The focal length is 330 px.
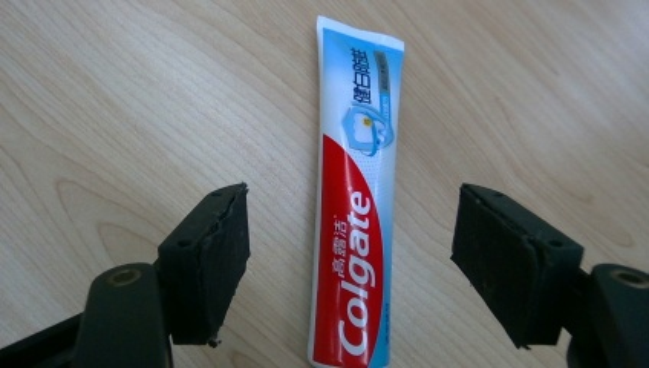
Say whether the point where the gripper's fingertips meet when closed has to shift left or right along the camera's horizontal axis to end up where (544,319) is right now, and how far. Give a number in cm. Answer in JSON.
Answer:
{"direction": "right", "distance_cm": 3.7}

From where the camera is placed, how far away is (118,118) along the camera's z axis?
17.0 centimetres

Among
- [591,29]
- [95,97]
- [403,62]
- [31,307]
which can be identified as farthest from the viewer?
[591,29]

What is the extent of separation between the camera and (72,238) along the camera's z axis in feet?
0.507

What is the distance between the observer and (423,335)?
187mm

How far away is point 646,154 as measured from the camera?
0.844 ft

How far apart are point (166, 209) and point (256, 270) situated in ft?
0.180

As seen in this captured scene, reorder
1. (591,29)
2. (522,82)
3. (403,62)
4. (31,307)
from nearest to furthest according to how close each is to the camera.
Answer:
(31,307)
(403,62)
(522,82)
(591,29)

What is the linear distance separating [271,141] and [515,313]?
0.473 ft

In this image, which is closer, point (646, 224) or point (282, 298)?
point (282, 298)

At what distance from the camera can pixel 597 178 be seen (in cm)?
24.2

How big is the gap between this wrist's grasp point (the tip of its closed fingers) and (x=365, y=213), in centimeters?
5.0

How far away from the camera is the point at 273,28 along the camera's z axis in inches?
7.91

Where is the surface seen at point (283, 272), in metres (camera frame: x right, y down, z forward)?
(-0.021, 0.046, 0.175)

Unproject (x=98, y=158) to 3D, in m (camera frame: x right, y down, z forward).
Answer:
(-0.112, -0.012, 0.164)

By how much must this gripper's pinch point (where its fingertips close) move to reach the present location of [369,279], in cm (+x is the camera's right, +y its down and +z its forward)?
(1.2, 3.7, 3.9)

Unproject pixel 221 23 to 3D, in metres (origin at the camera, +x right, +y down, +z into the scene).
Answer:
(-0.060, -0.093, 0.194)

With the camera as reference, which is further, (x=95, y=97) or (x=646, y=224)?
(x=646, y=224)

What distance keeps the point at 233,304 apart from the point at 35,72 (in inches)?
5.99

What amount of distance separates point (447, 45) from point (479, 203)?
0.182 metres

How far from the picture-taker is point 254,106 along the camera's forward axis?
188mm

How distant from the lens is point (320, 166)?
17.3cm

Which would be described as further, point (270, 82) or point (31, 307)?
point (270, 82)

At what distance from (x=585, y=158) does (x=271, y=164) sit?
22.9cm

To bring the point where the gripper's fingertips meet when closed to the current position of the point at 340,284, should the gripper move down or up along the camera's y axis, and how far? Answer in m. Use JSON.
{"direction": "down", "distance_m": 0.039}

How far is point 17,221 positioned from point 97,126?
55 millimetres

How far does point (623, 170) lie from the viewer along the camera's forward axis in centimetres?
24.8
